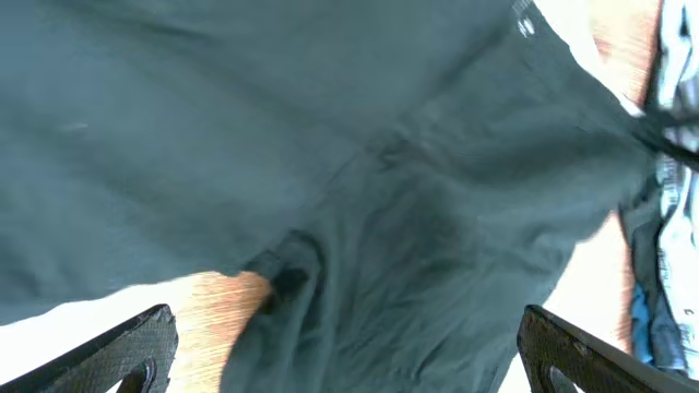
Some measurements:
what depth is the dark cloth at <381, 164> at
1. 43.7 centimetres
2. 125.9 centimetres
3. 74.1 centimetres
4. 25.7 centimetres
4. 25.7 centimetres
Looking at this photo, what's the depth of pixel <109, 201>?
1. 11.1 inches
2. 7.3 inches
2. 7.3 inches
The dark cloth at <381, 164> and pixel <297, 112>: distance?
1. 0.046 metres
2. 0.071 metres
2. 0.071 metres
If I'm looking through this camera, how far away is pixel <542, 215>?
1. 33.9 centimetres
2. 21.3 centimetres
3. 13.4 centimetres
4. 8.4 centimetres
1. 33.9 centimetres
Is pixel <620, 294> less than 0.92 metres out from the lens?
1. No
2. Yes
2. Yes
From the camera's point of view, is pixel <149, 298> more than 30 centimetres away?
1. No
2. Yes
1. No
